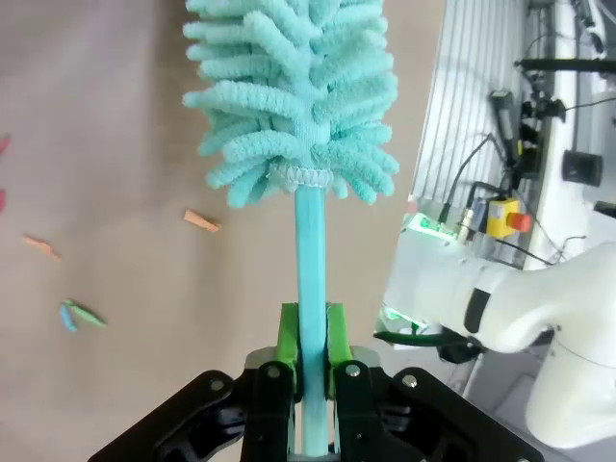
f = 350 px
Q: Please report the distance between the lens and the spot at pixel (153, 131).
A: 207 mm.
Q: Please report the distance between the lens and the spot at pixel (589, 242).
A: 890 mm.
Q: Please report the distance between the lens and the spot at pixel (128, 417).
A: 241 mm.
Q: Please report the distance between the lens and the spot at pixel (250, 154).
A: 101 mm.
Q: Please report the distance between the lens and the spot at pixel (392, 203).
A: 338 mm.
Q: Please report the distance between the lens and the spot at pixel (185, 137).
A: 220 mm.
